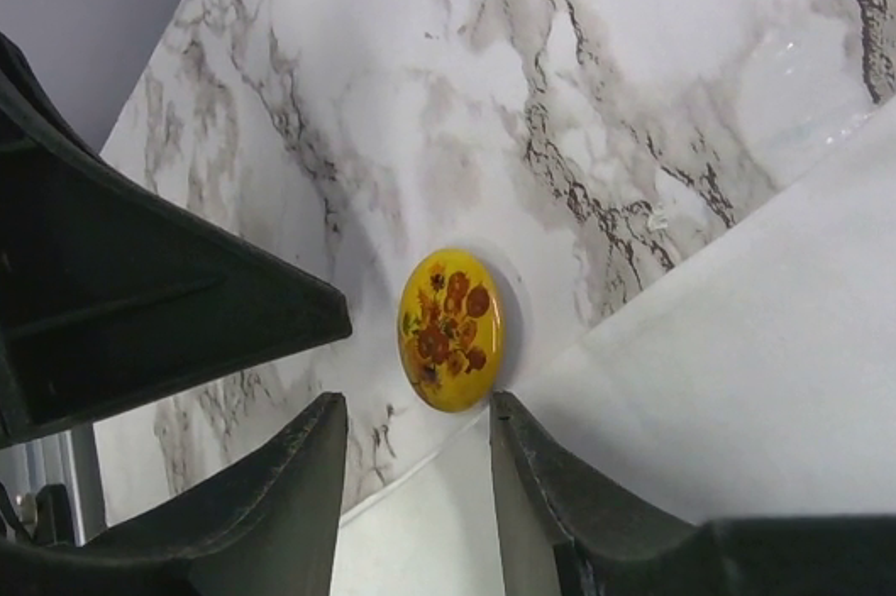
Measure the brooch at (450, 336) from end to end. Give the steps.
Physical size ≈ 4.3 cm
Edges: (450, 249), (450, 412)
Size in pixels = 412 − 249 = 163 px
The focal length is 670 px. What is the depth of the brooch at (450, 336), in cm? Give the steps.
Depth = focal length × physical size / size in pixels = 670 × 4.3 / 163 = 17.7 cm
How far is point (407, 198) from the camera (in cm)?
20.2
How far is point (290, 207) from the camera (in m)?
0.245
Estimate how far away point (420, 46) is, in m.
0.202
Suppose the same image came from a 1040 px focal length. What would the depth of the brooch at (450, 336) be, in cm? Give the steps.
Depth = focal length × physical size / size in pixels = 1040 × 4.3 / 163 = 27.4 cm
